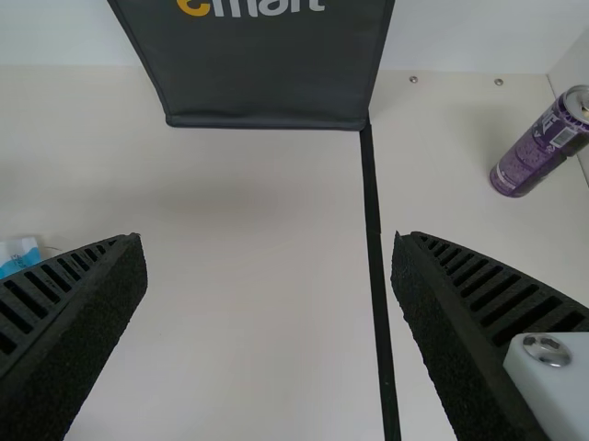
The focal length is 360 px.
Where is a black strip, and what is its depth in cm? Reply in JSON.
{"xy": [391, 424], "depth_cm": 37.7}
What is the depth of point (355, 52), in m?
0.423
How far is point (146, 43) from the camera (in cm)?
41.5
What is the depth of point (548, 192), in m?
0.504
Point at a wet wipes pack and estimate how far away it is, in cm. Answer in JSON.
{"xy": [19, 253], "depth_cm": 45.1}
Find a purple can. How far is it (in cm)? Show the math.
Location: (557, 137)
Opposite edges: (531, 126), (565, 160)
Apparent size = √((565 − 531)² + (160 − 126)²) = 48 px
Physical size ≈ 5.3 cm
Depth = focal length × physical size / apparent size = 360 × 5.3 / 48 = 39.8 cm
